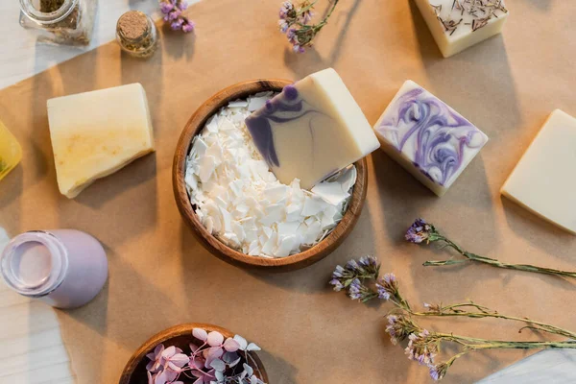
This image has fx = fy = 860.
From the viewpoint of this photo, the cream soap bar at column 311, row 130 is 583 millimeters away.
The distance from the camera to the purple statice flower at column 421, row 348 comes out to 596 millimeters.
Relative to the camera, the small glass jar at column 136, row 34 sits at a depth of 617 millimeters.
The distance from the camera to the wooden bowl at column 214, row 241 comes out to 576 millimeters.
